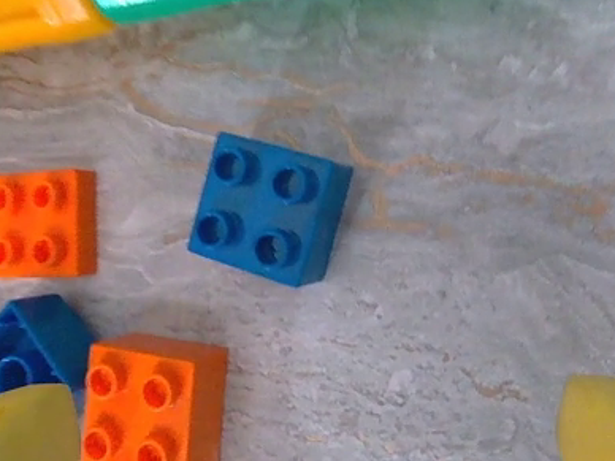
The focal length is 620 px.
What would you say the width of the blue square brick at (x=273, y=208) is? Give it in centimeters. 3.5 centimeters
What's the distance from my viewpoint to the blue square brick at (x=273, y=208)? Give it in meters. 0.150 meters
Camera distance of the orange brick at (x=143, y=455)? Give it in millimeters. 153 millimeters
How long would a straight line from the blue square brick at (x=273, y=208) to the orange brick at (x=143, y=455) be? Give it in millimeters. 70 millimeters
